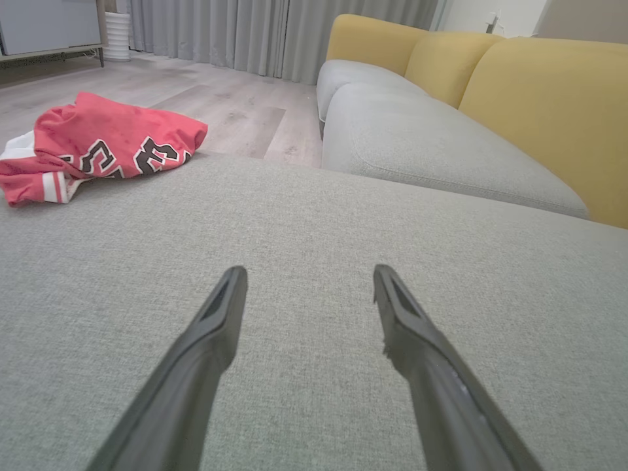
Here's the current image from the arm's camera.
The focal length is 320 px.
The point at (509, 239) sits 0.350 m from the camera.
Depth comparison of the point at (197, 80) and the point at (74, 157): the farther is the point at (197, 80).
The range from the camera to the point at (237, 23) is 3.237 m.
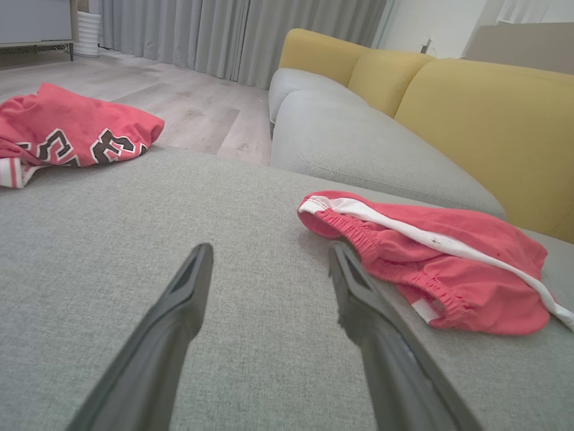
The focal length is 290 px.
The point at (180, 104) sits 2.024 m from the camera.
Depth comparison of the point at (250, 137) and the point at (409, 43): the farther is the point at (409, 43).
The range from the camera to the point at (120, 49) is 3.269 m.
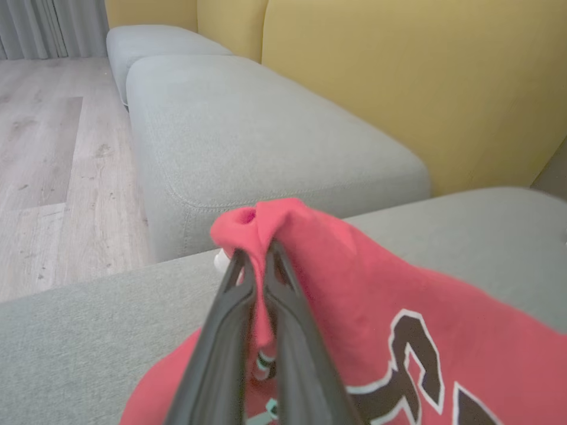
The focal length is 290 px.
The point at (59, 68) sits 2.225 m from the camera.
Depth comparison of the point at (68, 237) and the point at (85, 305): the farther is the point at (68, 237).
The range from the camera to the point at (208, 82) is 0.824 m.
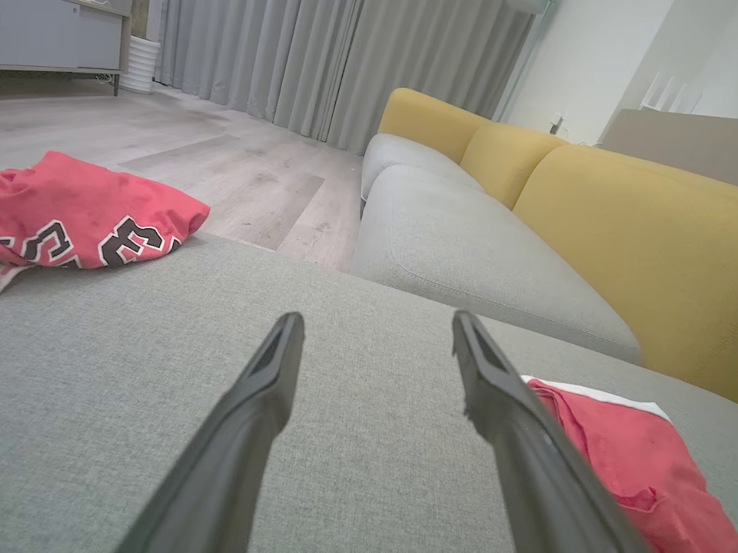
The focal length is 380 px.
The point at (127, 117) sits 2.153 m from the camera.
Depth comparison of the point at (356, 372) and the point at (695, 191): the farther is the point at (695, 191).
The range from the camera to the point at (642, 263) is 0.849 m.
